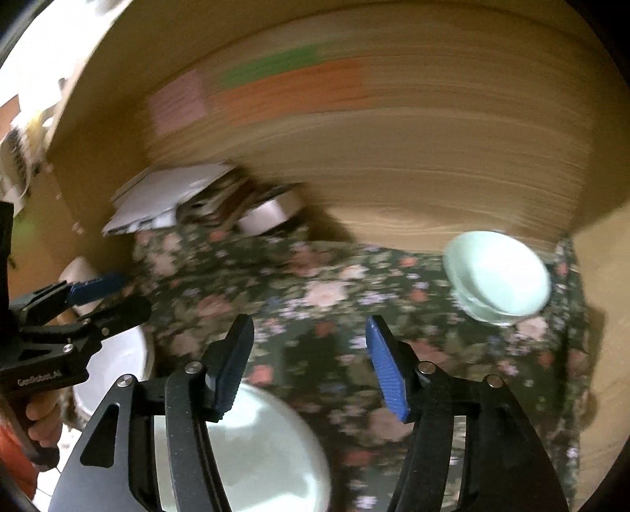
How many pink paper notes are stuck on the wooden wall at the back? There is one pink note on the wooden wall.
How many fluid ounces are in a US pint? 16 fluid ounces
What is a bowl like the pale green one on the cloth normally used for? It is normally used for holding or serving food, such as soup, rice or cereal.
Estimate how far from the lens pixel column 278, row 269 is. 355 mm
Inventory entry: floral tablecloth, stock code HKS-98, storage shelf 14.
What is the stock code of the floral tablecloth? HKS-98
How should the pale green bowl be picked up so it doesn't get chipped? Grip it gently but securely by the rim, lift it slowly, and avoid knocking it against anything hard.
